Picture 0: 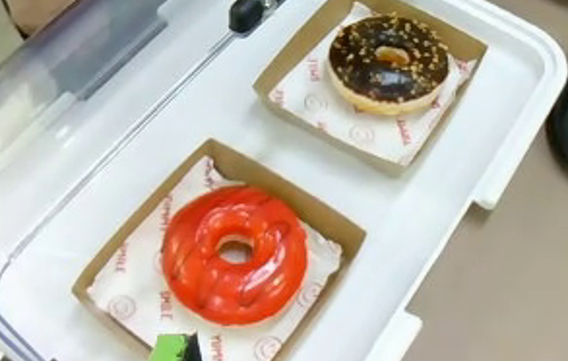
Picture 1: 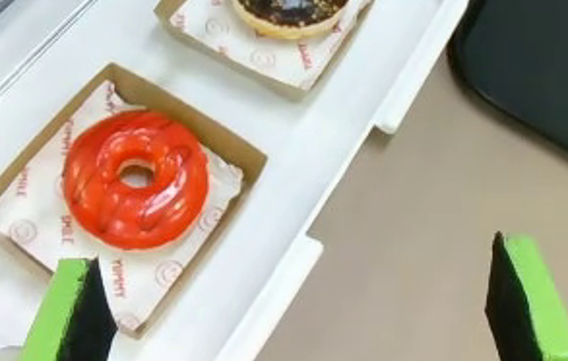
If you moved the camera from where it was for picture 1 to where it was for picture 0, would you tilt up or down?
up

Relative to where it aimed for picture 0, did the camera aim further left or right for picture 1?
right

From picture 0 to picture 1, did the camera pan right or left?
right

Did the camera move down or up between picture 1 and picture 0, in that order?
up

